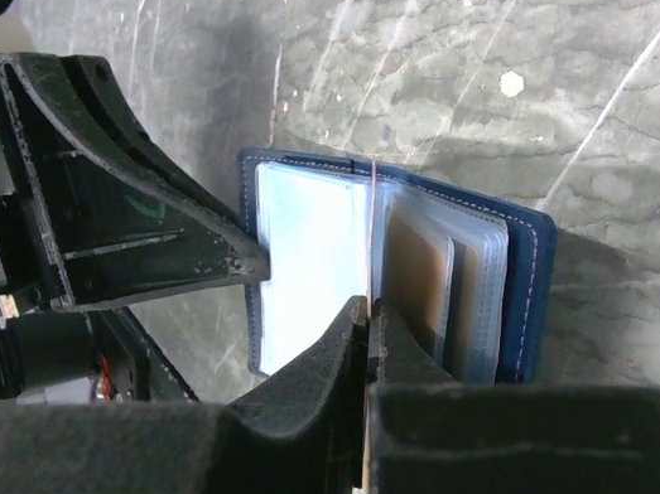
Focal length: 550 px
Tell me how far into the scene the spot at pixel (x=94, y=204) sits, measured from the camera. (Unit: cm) It's about 23.4 cm away.
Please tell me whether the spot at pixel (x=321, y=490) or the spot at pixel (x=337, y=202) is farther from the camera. Looks like the spot at pixel (x=337, y=202).
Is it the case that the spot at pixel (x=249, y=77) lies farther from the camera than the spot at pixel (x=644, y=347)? yep
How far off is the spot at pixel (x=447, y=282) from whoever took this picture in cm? It's roughly 13.2 cm from the lens.
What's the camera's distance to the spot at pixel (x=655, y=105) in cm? Maybe 11.4 cm.
